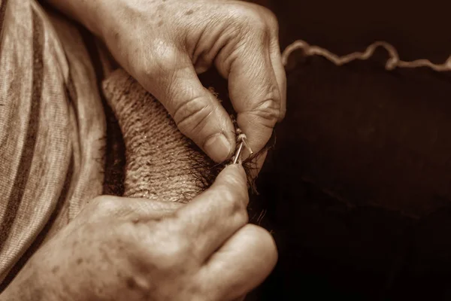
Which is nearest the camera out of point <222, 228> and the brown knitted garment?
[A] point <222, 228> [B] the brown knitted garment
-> [A]
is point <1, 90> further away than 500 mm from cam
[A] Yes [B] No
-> [B]
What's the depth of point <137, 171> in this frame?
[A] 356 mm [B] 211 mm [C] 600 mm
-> [A]
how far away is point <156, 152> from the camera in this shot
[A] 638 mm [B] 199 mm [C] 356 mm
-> [C]
